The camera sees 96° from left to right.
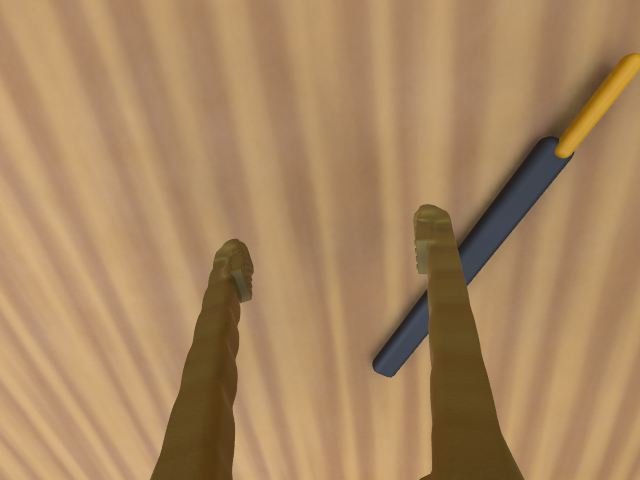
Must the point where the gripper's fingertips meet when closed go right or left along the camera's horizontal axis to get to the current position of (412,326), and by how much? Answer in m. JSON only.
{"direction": "right", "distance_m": 0.068}

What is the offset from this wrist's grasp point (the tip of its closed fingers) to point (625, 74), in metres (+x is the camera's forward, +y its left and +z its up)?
(-0.016, -0.160, 0.091)

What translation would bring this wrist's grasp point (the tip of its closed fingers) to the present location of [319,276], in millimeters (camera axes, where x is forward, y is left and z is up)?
(60, 6, -29)

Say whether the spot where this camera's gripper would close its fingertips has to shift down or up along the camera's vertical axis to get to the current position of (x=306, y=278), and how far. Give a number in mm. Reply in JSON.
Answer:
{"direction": "down", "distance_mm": 31}

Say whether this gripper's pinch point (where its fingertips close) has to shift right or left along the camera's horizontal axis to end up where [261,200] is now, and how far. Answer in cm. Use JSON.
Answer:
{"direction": "left", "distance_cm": 4.9}

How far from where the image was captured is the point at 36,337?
0.270 metres

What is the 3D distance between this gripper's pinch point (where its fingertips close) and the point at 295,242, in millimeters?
55

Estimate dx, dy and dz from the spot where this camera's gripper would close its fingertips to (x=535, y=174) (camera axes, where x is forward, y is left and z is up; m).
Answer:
(0.010, -0.130, 0.042)

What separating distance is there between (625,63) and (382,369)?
25.4cm

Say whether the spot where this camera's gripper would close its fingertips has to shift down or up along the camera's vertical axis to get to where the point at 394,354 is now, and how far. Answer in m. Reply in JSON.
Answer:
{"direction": "down", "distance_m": 0.096}

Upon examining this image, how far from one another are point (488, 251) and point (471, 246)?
0.012 m

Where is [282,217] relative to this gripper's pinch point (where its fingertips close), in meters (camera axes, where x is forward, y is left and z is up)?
(0.042, 0.034, 0.017)

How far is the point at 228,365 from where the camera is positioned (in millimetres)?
88

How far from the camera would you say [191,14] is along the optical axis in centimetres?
17.0

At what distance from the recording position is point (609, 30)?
0.165 m

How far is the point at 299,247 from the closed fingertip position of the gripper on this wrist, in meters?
0.056

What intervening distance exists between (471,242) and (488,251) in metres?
0.013

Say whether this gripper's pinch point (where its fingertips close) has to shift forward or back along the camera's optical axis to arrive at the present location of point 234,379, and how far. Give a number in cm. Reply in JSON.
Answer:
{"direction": "back", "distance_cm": 8.3}

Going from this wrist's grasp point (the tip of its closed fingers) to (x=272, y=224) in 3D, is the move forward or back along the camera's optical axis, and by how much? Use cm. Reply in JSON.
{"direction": "forward", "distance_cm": 4.4}

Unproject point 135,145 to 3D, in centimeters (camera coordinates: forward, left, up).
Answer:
(20.0, 12.7, 6.5)
